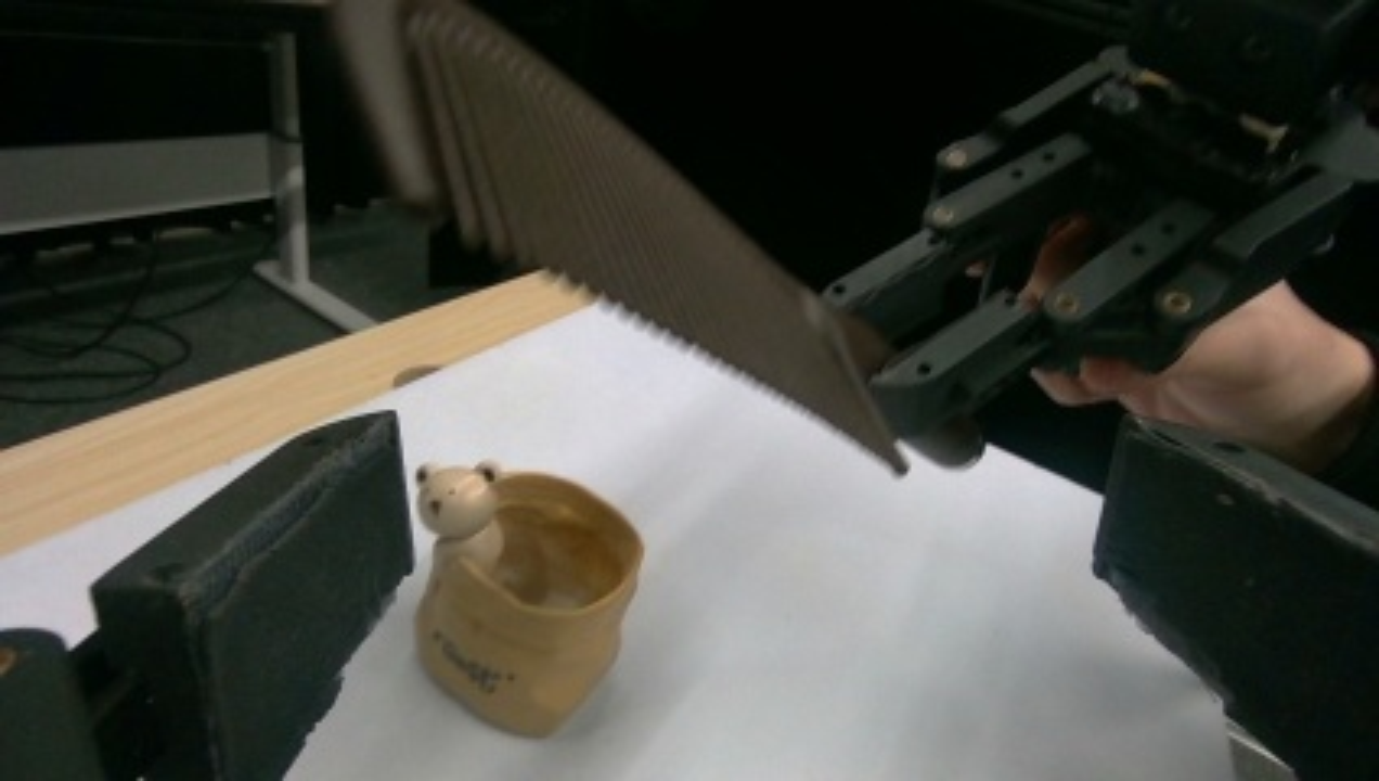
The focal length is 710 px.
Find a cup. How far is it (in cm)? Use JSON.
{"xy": [522, 626], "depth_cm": 24.4}
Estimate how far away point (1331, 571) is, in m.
0.061
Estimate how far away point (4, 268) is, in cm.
156.3
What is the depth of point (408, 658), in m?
0.297
